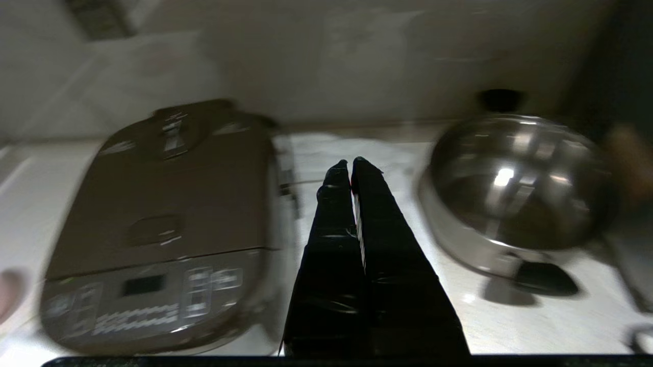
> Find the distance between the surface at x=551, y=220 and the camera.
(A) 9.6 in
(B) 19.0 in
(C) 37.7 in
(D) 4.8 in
B
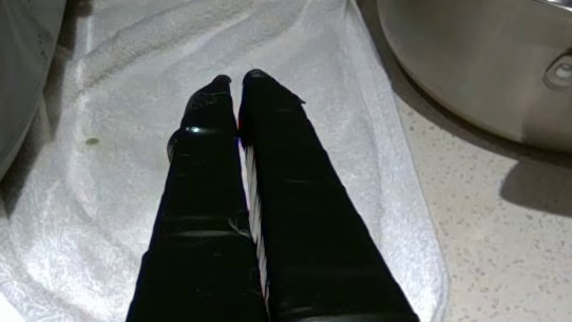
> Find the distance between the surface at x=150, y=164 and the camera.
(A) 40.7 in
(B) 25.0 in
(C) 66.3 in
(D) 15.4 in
D
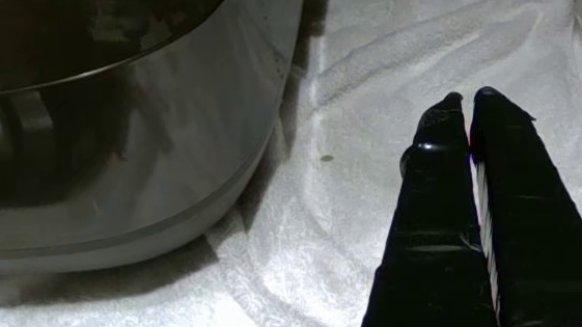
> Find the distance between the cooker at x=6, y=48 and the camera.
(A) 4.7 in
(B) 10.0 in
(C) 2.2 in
B
